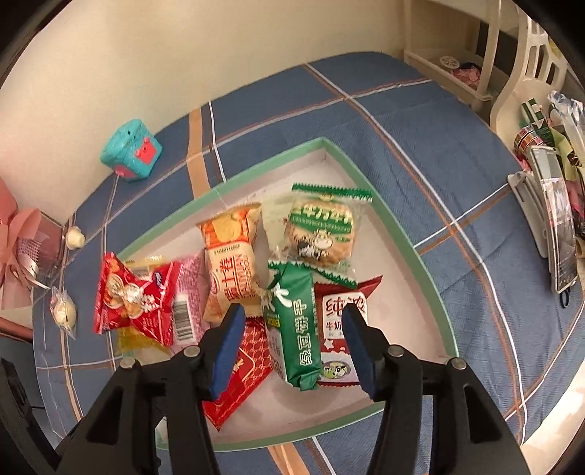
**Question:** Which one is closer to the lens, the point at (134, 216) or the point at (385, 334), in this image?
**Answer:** The point at (385, 334).

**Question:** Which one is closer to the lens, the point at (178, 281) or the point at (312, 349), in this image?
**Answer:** The point at (312, 349).

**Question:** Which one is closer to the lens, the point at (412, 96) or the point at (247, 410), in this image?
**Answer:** The point at (247, 410).

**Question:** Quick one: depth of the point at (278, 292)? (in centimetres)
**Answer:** Approx. 12.7 centimetres.

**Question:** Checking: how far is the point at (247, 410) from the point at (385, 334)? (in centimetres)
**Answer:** Approx. 13.9 centimetres.

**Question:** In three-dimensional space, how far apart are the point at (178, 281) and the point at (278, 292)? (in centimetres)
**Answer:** Approx. 10.1 centimetres.

